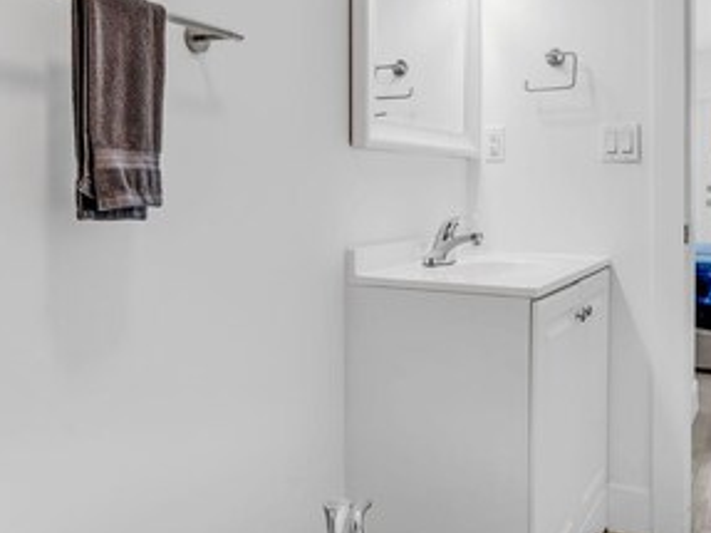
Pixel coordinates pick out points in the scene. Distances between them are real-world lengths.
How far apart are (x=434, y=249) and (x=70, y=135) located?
46.6 inches

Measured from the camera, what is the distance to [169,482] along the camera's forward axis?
4.64ft

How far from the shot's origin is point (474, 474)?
1778 mm

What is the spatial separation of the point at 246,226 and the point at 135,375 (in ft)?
1.25

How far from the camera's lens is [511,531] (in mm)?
1748

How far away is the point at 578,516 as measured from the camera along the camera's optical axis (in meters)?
2.09

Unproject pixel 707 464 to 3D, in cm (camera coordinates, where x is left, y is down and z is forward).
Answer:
(-132, 74, 292)

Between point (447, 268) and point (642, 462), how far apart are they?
2.87 feet

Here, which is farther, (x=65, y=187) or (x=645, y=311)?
(x=645, y=311)

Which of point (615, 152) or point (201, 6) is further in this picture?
point (615, 152)

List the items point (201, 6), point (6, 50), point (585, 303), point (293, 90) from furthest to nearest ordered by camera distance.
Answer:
point (585, 303)
point (293, 90)
point (201, 6)
point (6, 50)

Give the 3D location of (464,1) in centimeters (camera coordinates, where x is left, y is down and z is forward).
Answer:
(-34, -83, 245)

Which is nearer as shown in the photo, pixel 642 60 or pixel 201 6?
pixel 201 6

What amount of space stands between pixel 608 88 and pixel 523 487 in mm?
1243

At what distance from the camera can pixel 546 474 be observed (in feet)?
5.90

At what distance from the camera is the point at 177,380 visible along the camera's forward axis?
1425 mm

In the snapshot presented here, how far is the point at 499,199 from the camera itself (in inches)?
100

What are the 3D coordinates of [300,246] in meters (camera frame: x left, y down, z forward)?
(0.12, -0.04, 1.75)

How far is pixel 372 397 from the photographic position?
190 cm

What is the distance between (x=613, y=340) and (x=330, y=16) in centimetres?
127

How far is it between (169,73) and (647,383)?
65.6 inches

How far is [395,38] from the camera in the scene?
2060 mm

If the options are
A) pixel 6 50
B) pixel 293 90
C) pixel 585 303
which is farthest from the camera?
pixel 585 303
